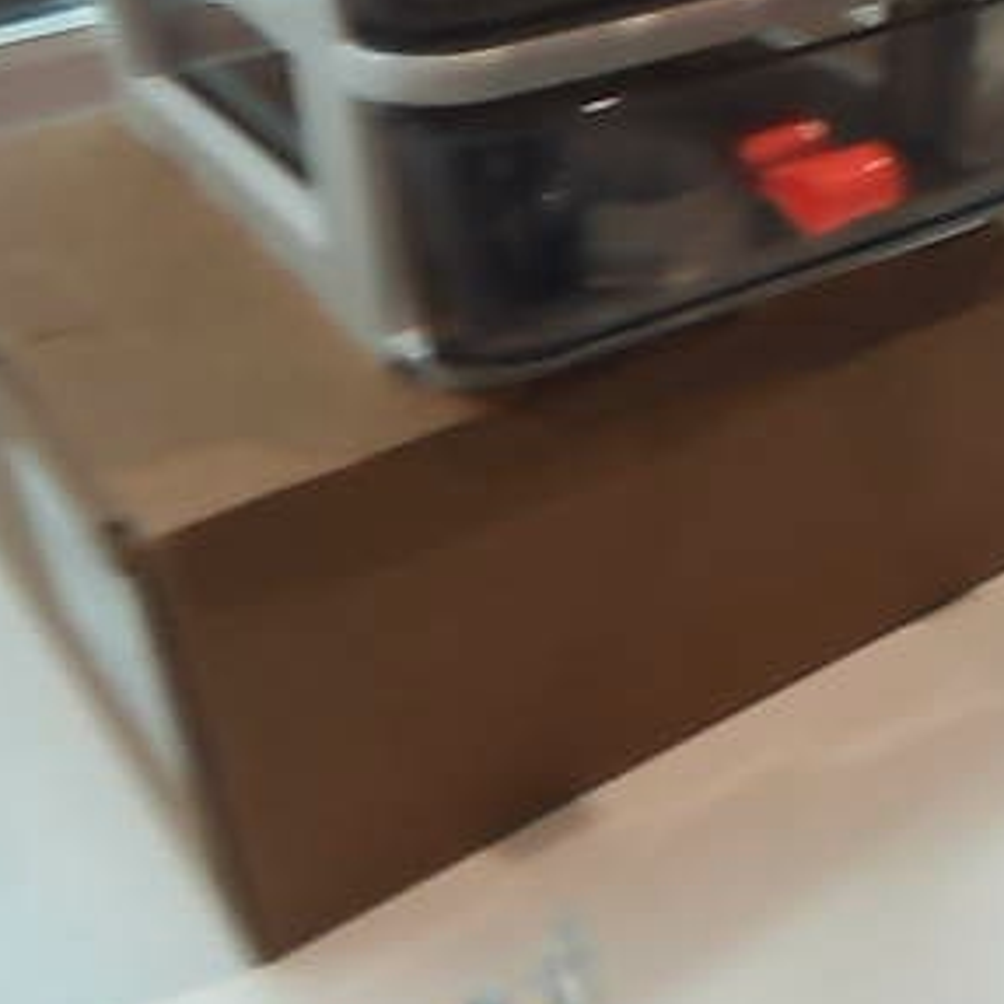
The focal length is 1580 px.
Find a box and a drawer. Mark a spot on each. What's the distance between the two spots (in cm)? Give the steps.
Box: at (386, 613), depth ≈ 26.1 cm
Drawer: at (578, 218), depth ≈ 25.3 cm
Gap in the image plane ≈ 7.2 cm
Depth gap = 26.1 - 25.3 = 0.8 cm
Distance = √(gap in the image plane² + depth gap²) = √(7.2² + 0.8²) = 7.2 cm
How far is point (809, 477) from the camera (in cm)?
31.5
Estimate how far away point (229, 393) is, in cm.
26.1
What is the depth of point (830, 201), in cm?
26.7
